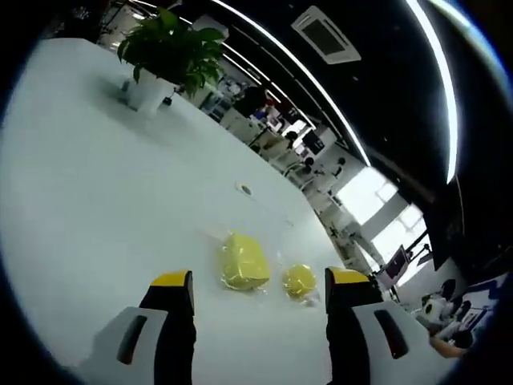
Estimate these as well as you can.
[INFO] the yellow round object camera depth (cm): 33.8
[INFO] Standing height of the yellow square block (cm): 4.1
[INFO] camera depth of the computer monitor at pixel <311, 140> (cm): 362.1
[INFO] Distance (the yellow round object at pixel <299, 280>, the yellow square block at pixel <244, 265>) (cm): 16.1
